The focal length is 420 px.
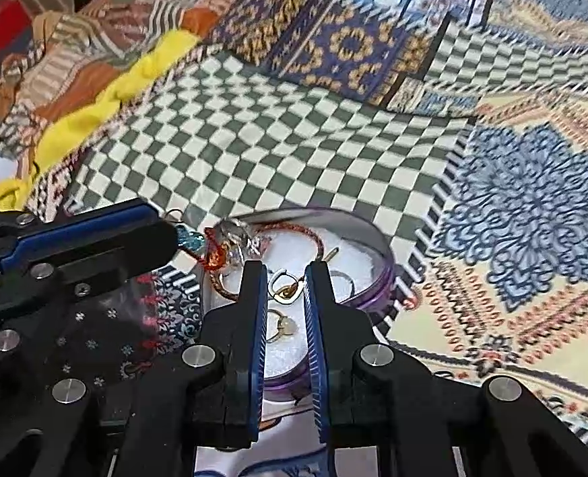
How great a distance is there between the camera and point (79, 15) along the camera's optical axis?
0.743 metres

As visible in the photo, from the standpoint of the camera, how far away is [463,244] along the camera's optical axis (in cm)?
21.8

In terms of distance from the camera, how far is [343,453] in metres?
0.155

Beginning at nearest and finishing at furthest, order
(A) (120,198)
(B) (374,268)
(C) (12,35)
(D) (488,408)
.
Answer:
(D) (488,408) → (B) (374,268) → (A) (120,198) → (C) (12,35)

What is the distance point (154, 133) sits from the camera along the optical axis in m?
0.299

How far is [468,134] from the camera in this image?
0.846 feet

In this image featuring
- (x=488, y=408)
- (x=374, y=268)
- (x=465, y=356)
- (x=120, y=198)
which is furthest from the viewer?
(x=120, y=198)

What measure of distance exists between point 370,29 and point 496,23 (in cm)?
14.1

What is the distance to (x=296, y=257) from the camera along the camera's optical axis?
21.9 centimetres

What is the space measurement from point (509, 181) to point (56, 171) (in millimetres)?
363

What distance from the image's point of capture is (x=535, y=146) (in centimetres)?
23.9

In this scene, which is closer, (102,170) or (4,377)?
(4,377)

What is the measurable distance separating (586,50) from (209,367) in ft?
1.432

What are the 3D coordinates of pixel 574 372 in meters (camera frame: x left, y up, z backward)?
(-0.125, -0.065, -0.149)

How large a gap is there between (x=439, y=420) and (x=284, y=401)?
5.60 inches

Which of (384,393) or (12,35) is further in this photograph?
(12,35)

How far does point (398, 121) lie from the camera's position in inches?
11.74

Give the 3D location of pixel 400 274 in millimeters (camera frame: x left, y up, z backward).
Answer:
(-58, -20, -222)

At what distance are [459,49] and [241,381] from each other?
1.252 feet

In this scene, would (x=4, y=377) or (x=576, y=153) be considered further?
(x=576, y=153)

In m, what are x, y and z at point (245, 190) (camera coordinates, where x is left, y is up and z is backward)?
(0.032, 0.031, -0.271)

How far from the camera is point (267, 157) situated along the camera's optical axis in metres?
0.278

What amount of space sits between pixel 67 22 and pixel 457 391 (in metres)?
0.983
